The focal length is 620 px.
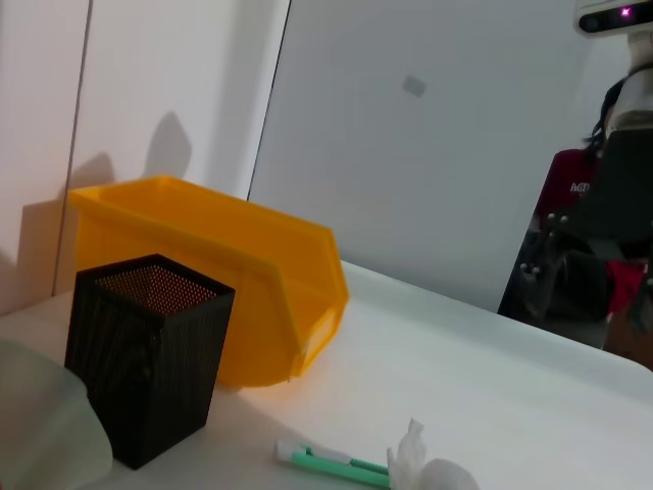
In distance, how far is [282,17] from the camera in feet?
2.776

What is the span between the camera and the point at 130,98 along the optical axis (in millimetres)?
587

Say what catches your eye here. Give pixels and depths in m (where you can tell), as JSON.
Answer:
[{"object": "holder", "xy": [146, 353], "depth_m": 0.367}, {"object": "paper ball", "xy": [423, 473]}, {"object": "bin", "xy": [240, 281]}]

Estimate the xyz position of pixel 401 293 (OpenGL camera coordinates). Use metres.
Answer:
(0.110, -0.061, -0.832)

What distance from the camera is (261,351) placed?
0.482 meters

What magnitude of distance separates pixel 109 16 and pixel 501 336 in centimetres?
55.9

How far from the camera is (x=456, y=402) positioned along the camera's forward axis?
1.898ft

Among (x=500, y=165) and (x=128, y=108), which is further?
(x=500, y=165)

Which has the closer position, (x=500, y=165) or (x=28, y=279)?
(x=28, y=279)

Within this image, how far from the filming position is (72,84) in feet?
1.676

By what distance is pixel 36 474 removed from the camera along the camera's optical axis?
1.119 ft

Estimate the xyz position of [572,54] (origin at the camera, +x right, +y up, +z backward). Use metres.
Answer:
(0.318, 0.243, -0.789)

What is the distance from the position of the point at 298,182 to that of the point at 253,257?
47.3cm

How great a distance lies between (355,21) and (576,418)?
0.565m

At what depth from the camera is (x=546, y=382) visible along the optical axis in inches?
26.50

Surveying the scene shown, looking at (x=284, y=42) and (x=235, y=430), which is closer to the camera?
(x=235, y=430)

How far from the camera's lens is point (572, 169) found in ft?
7.594

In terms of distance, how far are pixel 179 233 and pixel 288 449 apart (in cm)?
17.7
